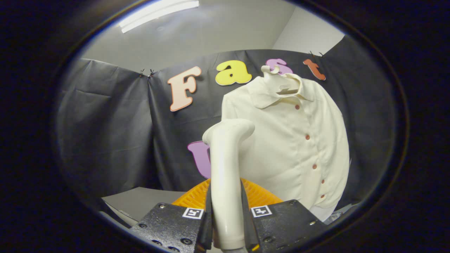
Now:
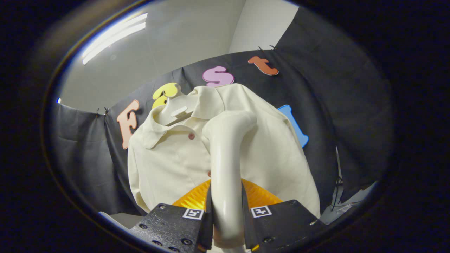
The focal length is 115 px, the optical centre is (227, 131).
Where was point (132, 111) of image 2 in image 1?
[191, 76]
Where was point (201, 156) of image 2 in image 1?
[302, 122]
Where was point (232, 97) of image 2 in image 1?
[314, 90]
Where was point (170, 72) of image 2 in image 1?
[232, 52]
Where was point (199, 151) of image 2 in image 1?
[301, 118]
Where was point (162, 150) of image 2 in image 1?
[274, 111]
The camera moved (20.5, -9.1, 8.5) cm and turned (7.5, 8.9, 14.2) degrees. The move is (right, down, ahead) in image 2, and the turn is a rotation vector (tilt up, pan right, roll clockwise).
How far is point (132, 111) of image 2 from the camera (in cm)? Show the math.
In image 1: (191, 76)
Lens distortion: too large to triangulate
Depth ≈ 56.5 cm
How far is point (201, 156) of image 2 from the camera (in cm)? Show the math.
In image 1: (302, 122)
Lens distortion: too large to triangulate
Depth ≈ 21.5 cm
